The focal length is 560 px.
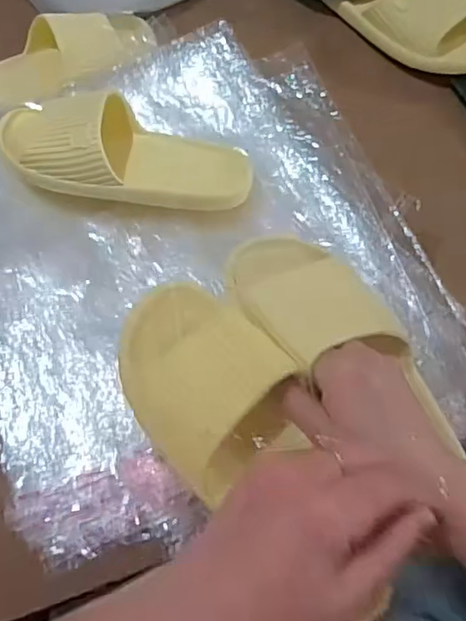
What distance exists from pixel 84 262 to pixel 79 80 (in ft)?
0.683

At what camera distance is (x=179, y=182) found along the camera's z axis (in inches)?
19.95

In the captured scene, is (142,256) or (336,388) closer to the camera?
(336,388)

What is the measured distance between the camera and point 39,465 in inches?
17.00

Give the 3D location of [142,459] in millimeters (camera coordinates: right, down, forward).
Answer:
(-74, 111, 451)

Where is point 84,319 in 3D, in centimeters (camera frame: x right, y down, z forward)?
(-13.0, 0.5, 47.8)

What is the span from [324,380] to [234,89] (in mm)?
328

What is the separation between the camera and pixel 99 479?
441 millimetres

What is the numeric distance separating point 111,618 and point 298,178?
0.390 metres

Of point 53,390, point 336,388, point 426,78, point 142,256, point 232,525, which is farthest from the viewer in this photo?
point 426,78

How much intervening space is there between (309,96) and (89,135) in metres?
0.247

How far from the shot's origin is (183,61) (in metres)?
0.561

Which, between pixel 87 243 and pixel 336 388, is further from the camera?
pixel 87 243

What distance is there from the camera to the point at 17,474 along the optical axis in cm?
42.6

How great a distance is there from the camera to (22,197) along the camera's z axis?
1.648 ft

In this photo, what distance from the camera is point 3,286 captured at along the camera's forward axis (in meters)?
0.472

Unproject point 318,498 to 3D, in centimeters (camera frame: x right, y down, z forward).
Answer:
(3.7, 8.4, 28.5)

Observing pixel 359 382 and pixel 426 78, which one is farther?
pixel 426 78

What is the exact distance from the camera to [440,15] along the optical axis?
23.42 inches

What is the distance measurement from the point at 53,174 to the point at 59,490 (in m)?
0.263

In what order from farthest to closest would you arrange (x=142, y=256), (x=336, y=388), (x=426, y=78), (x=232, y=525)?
(x=426, y=78) → (x=142, y=256) → (x=336, y=388) → (x=232, y=525)

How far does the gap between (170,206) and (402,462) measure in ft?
0.903

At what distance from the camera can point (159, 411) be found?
38.6cm
